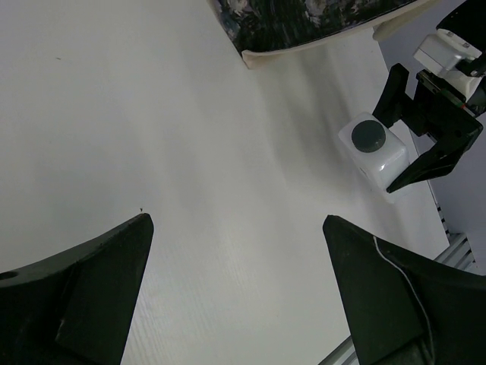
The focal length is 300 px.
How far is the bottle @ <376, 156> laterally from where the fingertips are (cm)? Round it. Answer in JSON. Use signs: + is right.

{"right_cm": 16}

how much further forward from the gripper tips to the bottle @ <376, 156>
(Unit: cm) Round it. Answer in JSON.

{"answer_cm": 17}

